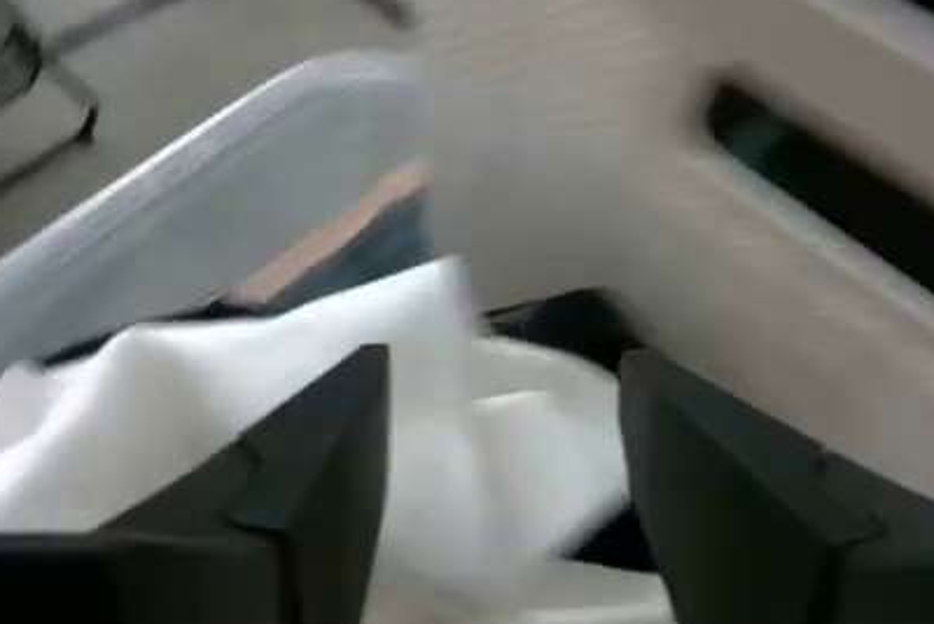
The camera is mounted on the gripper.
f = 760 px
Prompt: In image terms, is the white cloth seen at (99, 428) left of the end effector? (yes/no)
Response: Yes.

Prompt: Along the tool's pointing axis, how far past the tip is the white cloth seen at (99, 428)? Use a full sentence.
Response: For the fingertips to be even with the white cloth seen at (99, 428), the arm must advance 0.01 m.

